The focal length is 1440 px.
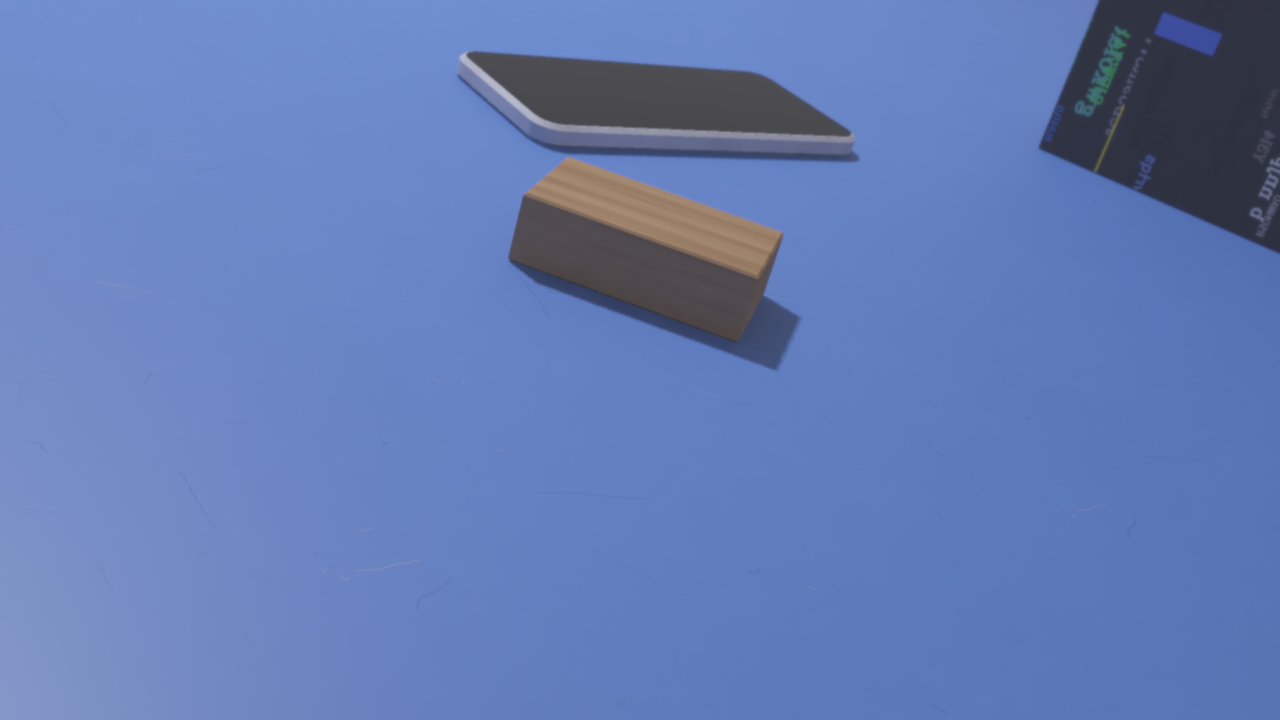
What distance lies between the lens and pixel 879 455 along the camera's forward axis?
35.6 cm

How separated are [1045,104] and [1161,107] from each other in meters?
0.12

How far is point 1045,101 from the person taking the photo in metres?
0.74

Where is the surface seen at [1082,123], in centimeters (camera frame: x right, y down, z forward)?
(19.6, -10.5, 63.9)

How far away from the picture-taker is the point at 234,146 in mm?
419

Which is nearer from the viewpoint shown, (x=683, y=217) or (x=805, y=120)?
(x=683, y=217)

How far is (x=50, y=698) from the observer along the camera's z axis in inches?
8.61

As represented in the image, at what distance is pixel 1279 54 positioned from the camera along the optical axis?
58.7cm

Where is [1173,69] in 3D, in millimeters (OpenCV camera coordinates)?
(226, -123, 611)

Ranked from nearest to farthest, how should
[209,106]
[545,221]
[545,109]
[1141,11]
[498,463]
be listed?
[498,463]
[545,221]
[209,106]
[545,109]
[1141,11]

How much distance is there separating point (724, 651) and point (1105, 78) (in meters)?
0.44

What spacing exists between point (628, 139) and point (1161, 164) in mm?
260

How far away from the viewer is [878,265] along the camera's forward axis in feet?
1.55

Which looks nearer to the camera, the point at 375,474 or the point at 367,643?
the point at 367,643

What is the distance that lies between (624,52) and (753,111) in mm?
83

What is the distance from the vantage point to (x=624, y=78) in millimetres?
551

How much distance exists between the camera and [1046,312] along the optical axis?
18.65 inches

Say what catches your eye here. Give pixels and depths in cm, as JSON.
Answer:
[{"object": "phone", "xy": [650, 106], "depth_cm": 52.9}]
